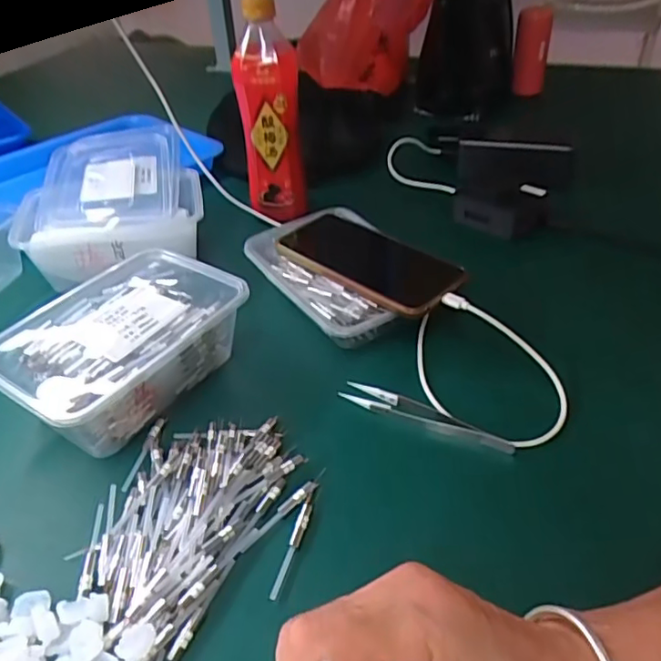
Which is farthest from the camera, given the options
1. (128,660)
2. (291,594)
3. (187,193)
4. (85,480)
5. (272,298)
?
(187,193)

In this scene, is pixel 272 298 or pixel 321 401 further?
pixel 272 298

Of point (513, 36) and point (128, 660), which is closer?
point (128, 660)

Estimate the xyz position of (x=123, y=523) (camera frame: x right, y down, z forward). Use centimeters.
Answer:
(-12.4, 11.5, 35.6)

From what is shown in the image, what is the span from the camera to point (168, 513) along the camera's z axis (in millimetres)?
358

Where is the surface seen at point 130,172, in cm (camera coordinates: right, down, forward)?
(-20.6, -16.3, 60.8)

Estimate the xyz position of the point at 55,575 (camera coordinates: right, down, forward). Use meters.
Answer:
(-0.157, 0.140, 0.339)

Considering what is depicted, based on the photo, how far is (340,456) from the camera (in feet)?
1.31

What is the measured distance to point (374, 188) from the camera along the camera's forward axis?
0.73 m

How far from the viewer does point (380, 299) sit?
472 mm

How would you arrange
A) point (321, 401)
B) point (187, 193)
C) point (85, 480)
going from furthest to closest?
point (187, 193), point (321, 401), point (85, 480)

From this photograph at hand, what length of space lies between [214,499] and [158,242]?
0.28 m

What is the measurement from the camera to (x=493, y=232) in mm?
621

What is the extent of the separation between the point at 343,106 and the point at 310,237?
0.37m

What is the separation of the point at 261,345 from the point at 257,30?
0.996 ft

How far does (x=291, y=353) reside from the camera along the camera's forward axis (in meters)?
0.48

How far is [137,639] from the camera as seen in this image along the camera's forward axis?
0.30m

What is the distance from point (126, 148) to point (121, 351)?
12.65 inches

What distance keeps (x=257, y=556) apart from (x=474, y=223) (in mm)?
430

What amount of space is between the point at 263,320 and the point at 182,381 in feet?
0.31

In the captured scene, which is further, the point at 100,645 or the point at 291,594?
the point at 291,594

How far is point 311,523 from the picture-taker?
0.36 m

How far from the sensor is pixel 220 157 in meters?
0.77
